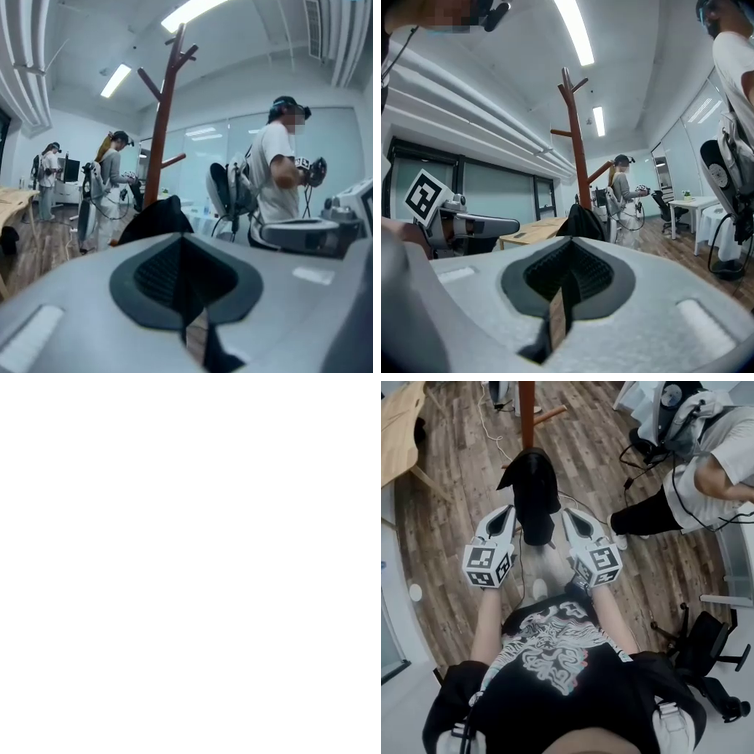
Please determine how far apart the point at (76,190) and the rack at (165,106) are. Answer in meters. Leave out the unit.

4.04

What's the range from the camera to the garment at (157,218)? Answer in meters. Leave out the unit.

0.24

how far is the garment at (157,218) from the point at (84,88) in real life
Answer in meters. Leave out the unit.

4.79

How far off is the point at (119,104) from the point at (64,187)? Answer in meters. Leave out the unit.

3.28

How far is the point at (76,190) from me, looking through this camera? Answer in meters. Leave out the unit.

2.90

